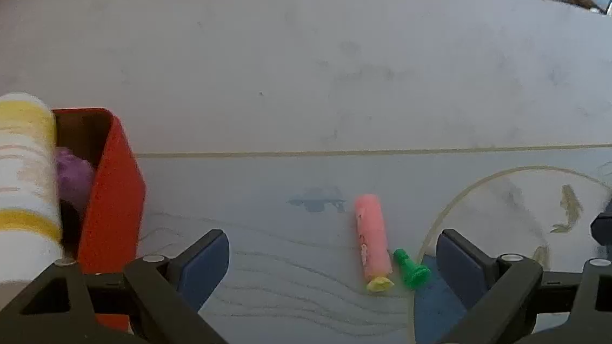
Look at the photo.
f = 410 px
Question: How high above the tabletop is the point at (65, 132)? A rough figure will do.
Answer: 47 millimetres

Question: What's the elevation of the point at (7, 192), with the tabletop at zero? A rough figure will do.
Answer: 97 millimetres

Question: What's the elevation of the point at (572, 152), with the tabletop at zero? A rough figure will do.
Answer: 0 millimetres

